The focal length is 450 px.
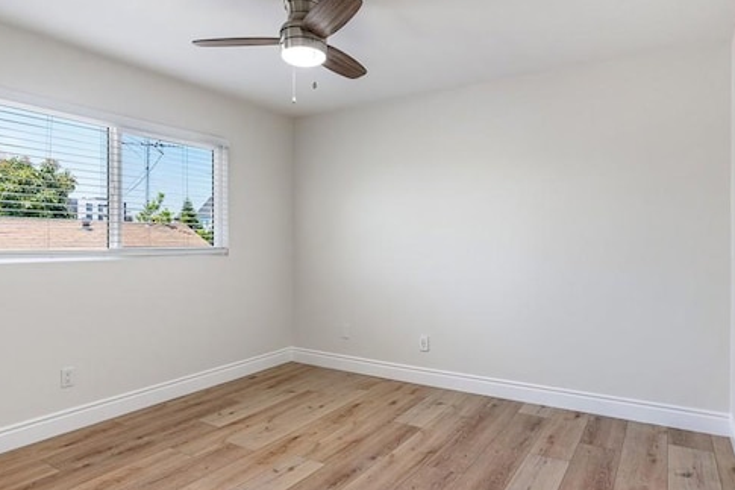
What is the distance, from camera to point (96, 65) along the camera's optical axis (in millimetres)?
3101

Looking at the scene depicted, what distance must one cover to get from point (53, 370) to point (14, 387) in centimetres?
20

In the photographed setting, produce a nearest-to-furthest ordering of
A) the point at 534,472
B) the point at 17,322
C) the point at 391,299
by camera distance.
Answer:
the point at 534,472 < the point at 17,322 < the point at 391,299

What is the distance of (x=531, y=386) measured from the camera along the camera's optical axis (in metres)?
3.32

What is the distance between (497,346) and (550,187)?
1.28 m

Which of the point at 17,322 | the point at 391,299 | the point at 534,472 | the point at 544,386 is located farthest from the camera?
the point at 391,299

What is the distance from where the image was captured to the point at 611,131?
2.99m

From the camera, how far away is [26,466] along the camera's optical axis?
8.36 ft

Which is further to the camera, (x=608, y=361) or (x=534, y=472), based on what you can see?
(x=608, y=361)

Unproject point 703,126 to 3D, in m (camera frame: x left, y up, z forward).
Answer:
(-2.11, 0.74, 2.69)

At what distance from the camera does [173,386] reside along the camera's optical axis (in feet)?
11.7

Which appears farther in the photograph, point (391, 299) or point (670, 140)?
point (391, 299)

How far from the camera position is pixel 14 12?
2.55m

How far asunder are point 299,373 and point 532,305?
2.20m

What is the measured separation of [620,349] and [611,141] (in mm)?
1426

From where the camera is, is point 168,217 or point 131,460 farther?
point 168,217

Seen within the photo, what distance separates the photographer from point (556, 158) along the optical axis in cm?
319

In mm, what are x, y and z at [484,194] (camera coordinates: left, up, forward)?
(-930, 394, 3502)

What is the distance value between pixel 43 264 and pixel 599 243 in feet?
11.8

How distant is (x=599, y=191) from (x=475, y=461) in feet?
6.42

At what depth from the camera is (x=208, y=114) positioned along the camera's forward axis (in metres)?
3.83

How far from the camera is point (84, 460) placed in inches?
103

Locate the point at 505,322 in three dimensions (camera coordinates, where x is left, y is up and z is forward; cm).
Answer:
(-107, -60, 342)
